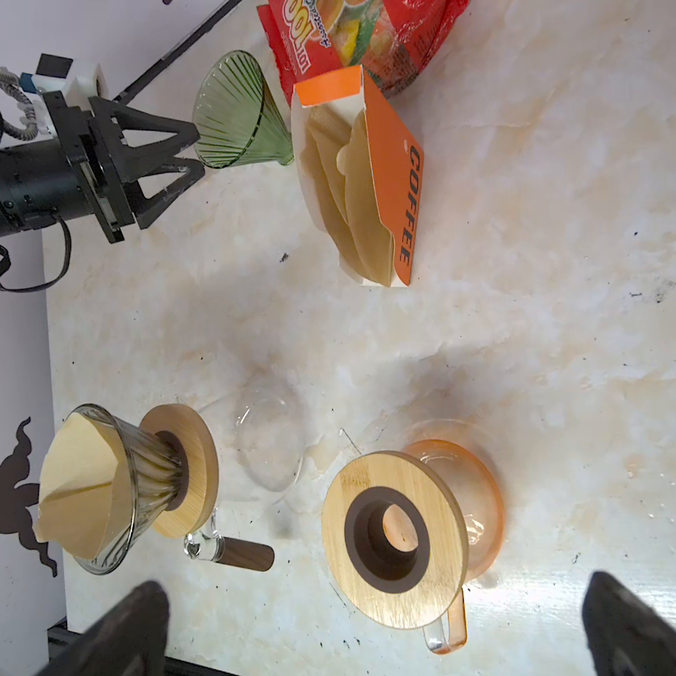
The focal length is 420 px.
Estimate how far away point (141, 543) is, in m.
0.570
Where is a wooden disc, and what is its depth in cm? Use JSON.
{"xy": [401, 587], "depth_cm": 25.6}
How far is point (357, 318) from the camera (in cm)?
39.6
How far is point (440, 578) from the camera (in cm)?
24.5
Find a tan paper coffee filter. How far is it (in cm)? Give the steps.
Position in the image: (372, 237)
Edges: (350, 140), (381, 284)
Apparent size = √((381 − 350)² + (284 − 140)²) = 147 px
Real size ≈ 11.3 cm
Depth = focal length × real size ÷ apparent size = 420 × 11.3 ÷ 147 = 32.3 cm
